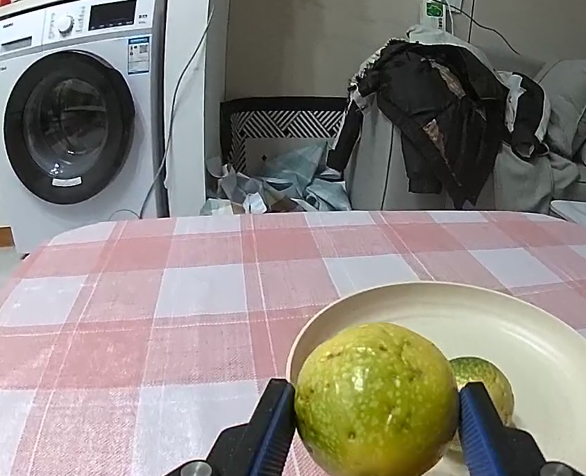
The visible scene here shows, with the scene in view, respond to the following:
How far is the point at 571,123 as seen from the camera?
1569 millimetres

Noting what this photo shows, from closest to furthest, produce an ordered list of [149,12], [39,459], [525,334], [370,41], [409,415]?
[409,415], [39,459], [525,334], [149,12], [370,41]

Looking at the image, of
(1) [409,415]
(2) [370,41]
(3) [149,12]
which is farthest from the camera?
(2) [370,41]

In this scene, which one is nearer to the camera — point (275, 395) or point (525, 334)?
point (275, 395)

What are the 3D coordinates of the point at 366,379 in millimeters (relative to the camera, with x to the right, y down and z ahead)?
(19, 38, 109)

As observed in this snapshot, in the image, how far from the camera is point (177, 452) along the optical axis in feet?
0.824

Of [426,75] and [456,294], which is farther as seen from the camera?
[426,75]

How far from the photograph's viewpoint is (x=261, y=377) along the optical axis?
12.66 inches

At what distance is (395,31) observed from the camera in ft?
5.878

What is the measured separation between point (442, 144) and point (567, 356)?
1.157 metres

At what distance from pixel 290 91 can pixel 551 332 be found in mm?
1781

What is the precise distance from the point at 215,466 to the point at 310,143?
2.009 m

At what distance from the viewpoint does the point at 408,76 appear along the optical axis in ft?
4.457

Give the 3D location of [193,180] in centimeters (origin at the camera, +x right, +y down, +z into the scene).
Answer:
(-37.0, -21.5, 153.9)

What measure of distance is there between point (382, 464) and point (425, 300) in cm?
27.5

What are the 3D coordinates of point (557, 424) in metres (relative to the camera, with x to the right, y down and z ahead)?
(0.179, 0.129, 0.233)

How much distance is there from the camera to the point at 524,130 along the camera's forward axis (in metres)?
1.442

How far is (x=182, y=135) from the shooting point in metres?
1.473

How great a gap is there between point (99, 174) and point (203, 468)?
5.218 feet

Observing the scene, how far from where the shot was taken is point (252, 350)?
0.349 metres

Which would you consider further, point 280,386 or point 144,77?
point 144,77

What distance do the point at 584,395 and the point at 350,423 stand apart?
0.822ft

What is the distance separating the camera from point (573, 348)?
0.935 feet
